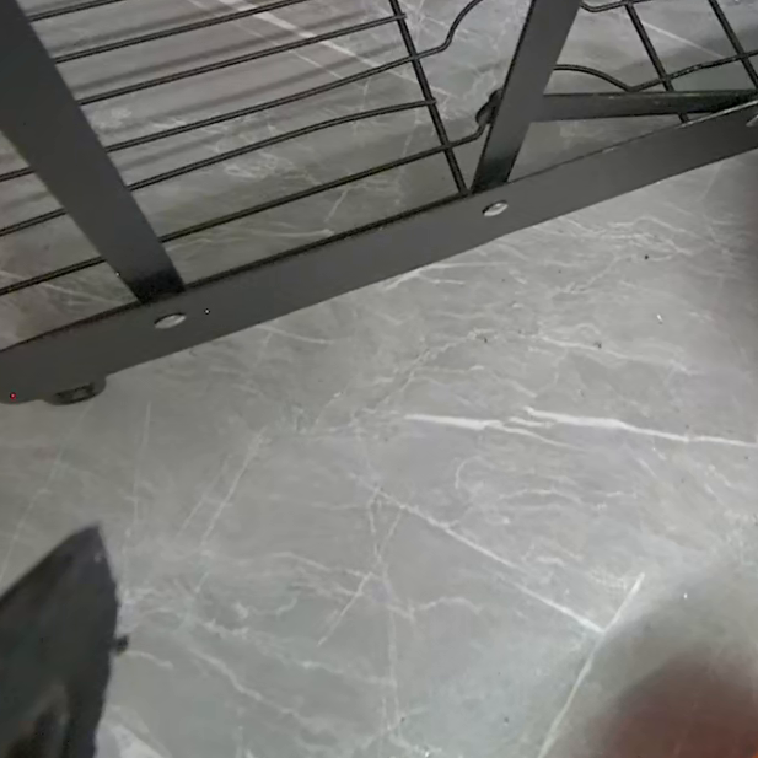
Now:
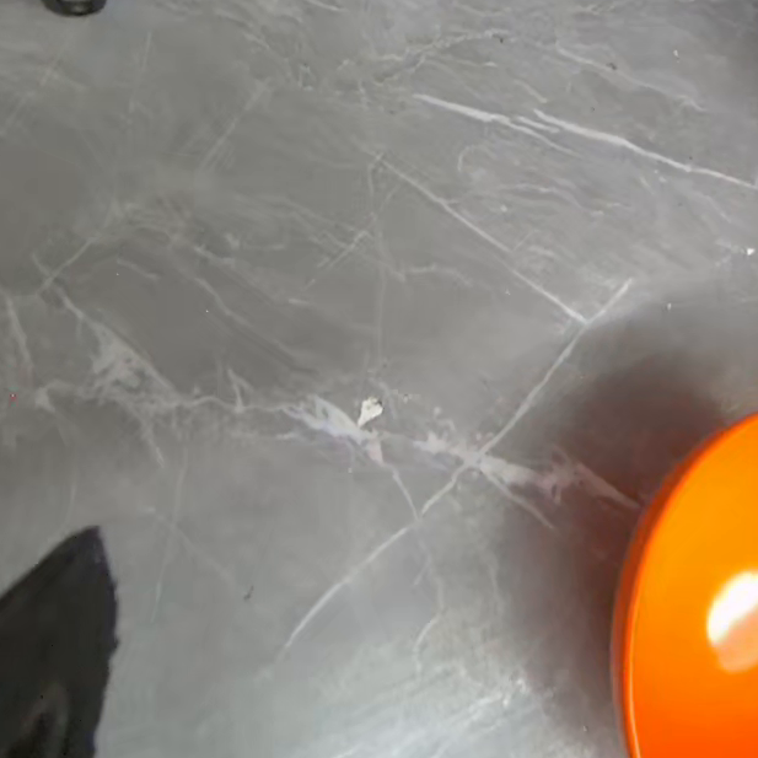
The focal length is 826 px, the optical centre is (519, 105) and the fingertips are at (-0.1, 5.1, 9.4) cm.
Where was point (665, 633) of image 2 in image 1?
out of view
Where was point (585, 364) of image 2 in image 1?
[606, 679]
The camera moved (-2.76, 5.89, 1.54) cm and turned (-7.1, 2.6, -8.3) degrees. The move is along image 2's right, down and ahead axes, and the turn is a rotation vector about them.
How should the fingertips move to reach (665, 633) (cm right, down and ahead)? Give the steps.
Match in image 1: out of view, so can't triangulate
Estimated depth ≈ 22.6 cm
Right of the camera ≈ 4.0 cm
Down from the camera ≈ 13.5 cm
From the fingertips = (right, down, depth) - fingertips = (4.0, 13.5, 22.6) - (-0.1, 5.1, 9.4) = (4.1, 8.4, 13.2) cm
Between the fingers? no
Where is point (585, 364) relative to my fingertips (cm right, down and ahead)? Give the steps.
Match in image 1: (606, 679)
Lens distortion: small, but non-square pixels can throw off triangulation
Estimated depth ≈ 26.1 cm
Right of the camera ≈ 2.1 cm
Down from the camera ≈ 7.6 cm
From the fingertips = (right, down, depth) - fingertips = (2.1, 7.6, 26.1) - (-0.1, 5.1, 9.4) = (2.2, 2.5, 16.7) cm
Between the fingers? no
